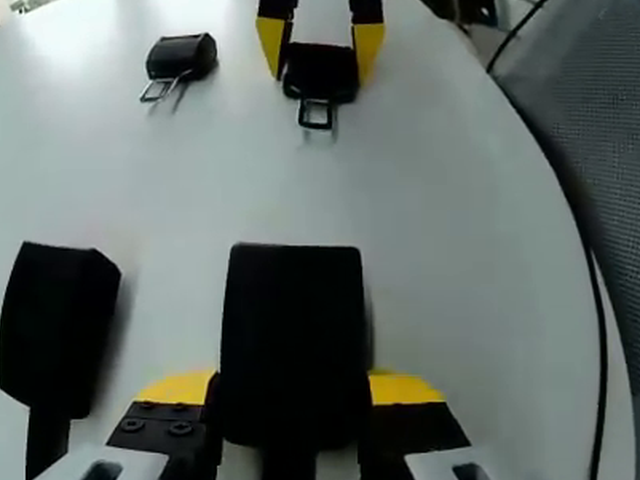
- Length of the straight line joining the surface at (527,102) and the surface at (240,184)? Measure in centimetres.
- Approx. 24.4 cm
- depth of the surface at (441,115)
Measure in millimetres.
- Approx. 220 mm
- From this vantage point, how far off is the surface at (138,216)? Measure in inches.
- Approx. 6.3 in
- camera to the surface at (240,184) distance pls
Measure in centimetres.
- Approx. 17.5 cm
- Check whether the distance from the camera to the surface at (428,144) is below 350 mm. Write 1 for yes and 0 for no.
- 1
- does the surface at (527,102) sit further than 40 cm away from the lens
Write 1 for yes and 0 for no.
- 0
